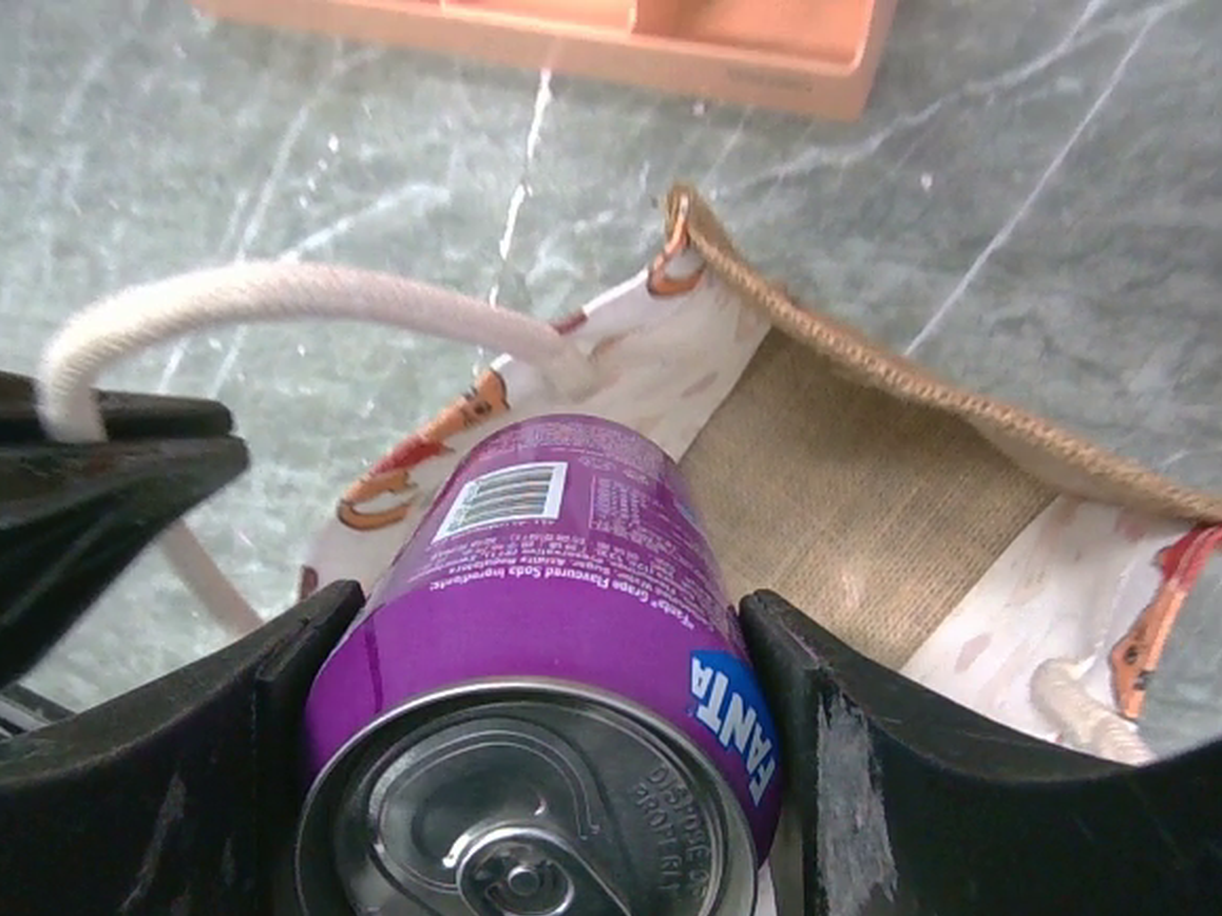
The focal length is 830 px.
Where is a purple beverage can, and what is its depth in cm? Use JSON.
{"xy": [541, 813], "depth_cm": 9.4}
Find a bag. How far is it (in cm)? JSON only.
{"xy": [997, 558], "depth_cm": 29.5}
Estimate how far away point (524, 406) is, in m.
0.22
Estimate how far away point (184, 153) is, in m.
0.41
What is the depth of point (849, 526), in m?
0.31
